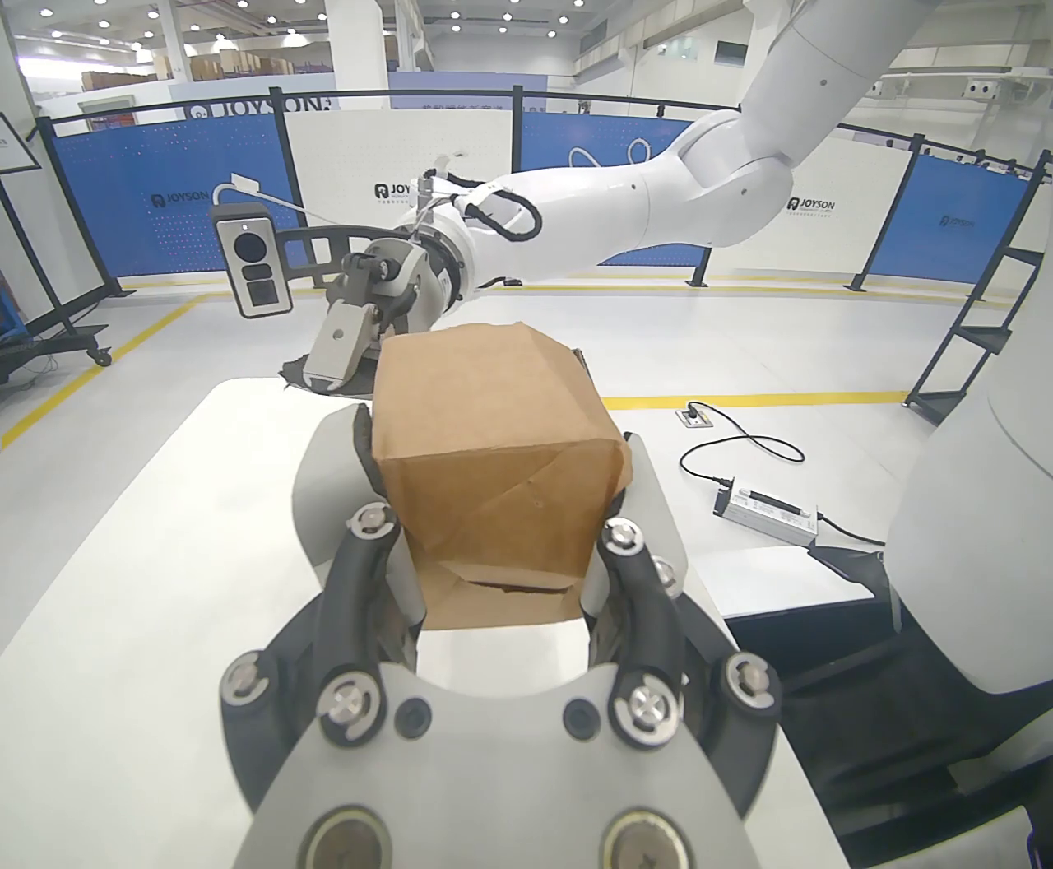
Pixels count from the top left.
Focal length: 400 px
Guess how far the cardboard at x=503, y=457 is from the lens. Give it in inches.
3.9 inches.

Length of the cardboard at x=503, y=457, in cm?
10.1 centimeters.

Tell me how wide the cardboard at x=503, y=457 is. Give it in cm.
6.2 centimeters.

